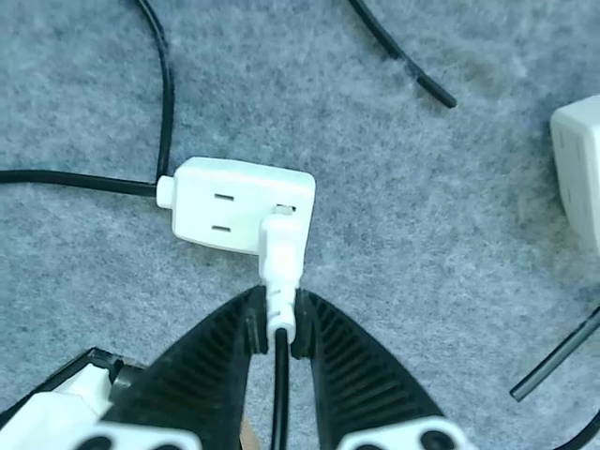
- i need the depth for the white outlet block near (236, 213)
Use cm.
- 14.9cm
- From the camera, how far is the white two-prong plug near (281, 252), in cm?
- 13.1cm
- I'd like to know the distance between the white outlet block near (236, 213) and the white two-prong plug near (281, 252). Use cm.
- 2.8cm
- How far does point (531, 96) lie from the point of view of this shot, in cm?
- 14.6cm
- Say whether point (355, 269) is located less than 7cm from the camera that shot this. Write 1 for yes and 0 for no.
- 0
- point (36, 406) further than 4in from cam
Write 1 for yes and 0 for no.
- 1
